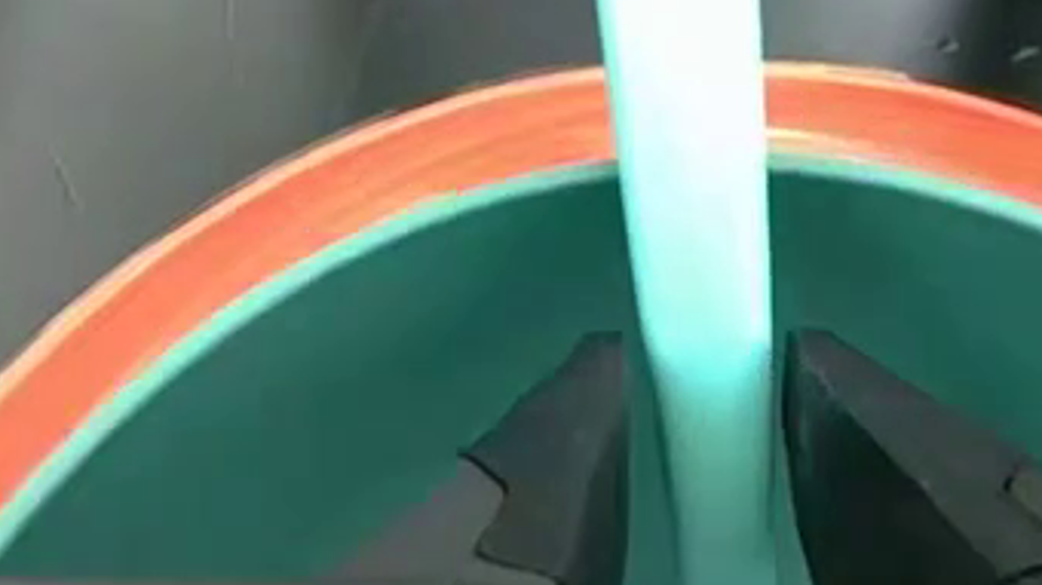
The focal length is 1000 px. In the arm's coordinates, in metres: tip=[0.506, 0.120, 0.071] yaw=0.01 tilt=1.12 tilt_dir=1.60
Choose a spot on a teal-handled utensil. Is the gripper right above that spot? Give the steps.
Teal-handled utensil: pixel (675, 105)
Where the gripper would land: (704, 368)
Offset right in the picture ≈ -0.003 m
Offset up in the picture ≈ 0.009 m
Picture right, in the arm's axes = (cos(yaw), sin(yaw)) = (cos(0.01), sin(0.01)) = (1.000, 0.010)
Picture up, in the arm's axes = (-sin(yaw), cos(yaw)) = (-0.010, 1.000)
Move = offset right · picture right + offset up · picture up = -0.003 · (1.000, 0.010) + 0.009 · (-0.010, 1.000) = (-0.003, 0.009) m
Goal = tip + move = (0.506, 0.120) + (-0.003, 0.009) = (0.503, 0.129) m
Distance to move = √((-0.003)² + 0.009²) = 0.009 m
Lined up (within 0.02 m)? 0.009 < 0.02, so yes
